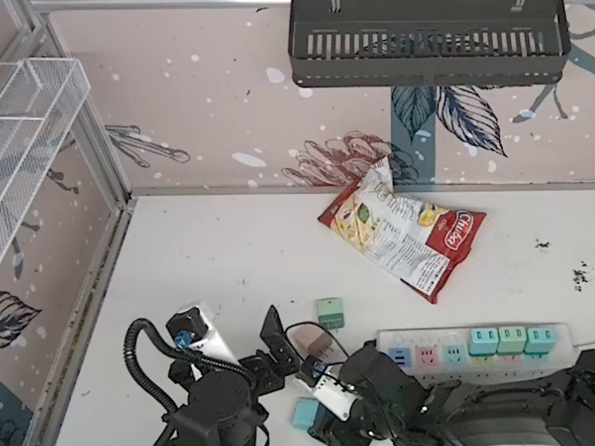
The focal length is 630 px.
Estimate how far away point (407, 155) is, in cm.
122.9
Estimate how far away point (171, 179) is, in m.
1.26
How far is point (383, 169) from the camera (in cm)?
116.1
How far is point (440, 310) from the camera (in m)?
1.06
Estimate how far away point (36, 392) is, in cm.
100.6
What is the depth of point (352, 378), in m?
0.74
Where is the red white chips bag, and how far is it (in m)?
(425, 245), 1.085 m
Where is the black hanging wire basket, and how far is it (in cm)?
(509, 36), 95.4 cm
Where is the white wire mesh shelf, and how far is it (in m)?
(27, 106), 0.921 m
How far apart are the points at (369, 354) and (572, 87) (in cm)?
64.0
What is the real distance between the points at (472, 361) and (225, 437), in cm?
45.6
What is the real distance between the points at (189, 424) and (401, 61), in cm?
71.6
